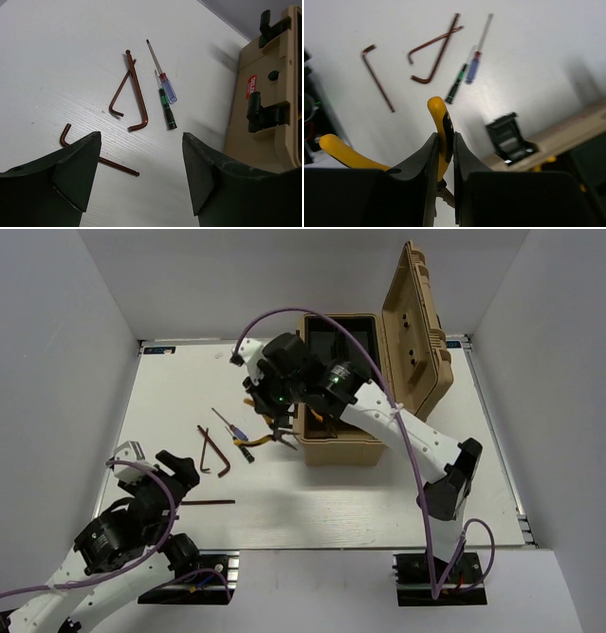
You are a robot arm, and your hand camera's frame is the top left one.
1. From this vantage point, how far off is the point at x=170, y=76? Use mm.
461 mm
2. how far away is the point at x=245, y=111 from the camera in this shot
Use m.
0.453 m
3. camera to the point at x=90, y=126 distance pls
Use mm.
347 mm
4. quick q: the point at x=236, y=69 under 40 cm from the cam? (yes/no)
no
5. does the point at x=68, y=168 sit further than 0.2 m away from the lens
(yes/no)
no
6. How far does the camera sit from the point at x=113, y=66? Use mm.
402 mm
